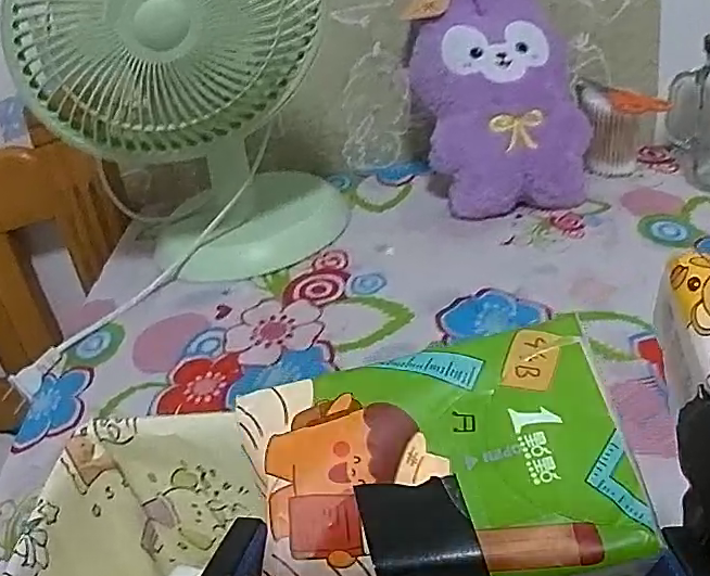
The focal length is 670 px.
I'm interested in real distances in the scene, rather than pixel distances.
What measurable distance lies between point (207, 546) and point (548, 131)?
414mm

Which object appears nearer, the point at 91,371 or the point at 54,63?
the point at 54,63

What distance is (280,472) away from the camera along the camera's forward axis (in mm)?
115

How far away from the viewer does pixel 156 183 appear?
679 mm

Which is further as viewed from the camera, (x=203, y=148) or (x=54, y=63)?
(x=203, y=148)

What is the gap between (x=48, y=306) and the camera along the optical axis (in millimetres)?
736

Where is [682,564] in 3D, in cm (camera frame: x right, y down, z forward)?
(5.0, 4.3, 8.8)

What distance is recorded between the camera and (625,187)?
567 mm

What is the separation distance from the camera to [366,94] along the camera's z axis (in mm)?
639

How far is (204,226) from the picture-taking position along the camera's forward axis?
0.562 m

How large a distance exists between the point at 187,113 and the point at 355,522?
1.204ft

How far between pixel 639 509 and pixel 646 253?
16.19 inches

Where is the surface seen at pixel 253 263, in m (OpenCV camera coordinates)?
(-0.080, -0.020, 0.522)

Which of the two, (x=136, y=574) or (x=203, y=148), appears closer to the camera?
(x=136, y=574)

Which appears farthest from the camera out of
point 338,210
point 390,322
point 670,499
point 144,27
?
point 338,210

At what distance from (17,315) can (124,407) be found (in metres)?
0.396

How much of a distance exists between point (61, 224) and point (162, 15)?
0.349m

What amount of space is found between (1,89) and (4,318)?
26.5 cm

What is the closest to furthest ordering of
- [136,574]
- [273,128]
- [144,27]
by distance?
[136,574] < [144,27] < [273,128]

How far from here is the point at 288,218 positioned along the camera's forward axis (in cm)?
55.0

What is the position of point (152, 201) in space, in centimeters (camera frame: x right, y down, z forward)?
(-21.6, -9.4, 68.5)

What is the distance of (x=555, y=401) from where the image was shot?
4.54 inches

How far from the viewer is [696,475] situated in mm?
98
